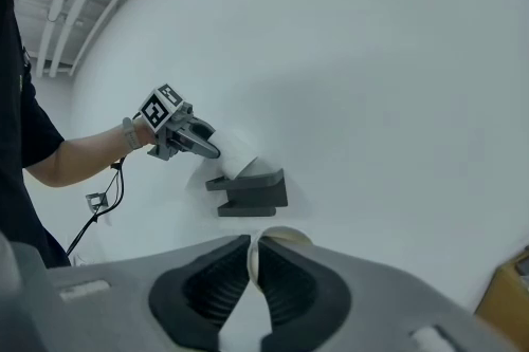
> What does the new toilet paper roll @ (237, 154) measure across (cm)?
about 6.9 centimeters
> What's the physical length of the new toilet paper roll @ (237, 154) (cm)?
about 10.4 centimeters
